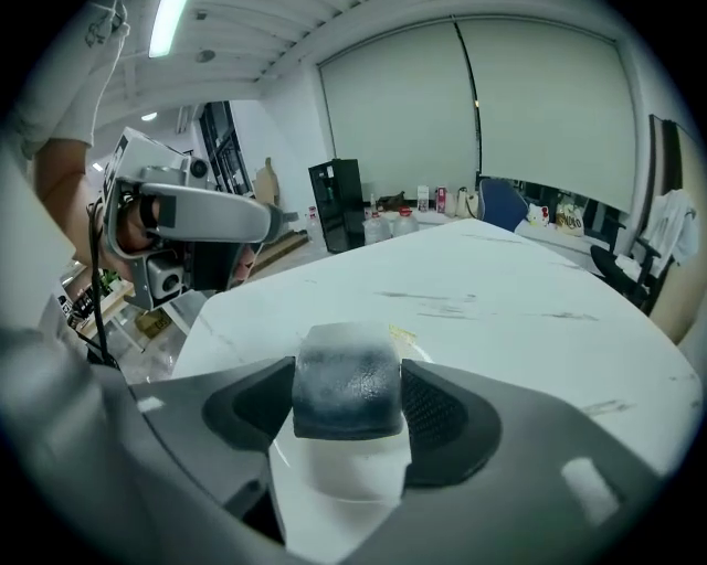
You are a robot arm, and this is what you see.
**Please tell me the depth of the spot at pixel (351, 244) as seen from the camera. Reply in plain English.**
Roughly 2.03 metres.

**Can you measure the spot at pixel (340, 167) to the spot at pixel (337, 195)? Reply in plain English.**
roughly 0.31 metres

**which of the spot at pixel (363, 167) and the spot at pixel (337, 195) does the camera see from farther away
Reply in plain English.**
The spot at pixel (363, 167) is the more distant one.

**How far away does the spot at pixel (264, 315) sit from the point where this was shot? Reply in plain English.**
Maybe 0.24 metres.

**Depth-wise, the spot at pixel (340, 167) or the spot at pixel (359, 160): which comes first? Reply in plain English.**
I'd say the spot at pixel (340, 167).

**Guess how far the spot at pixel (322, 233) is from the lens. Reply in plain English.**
It's 2.26 metres away.

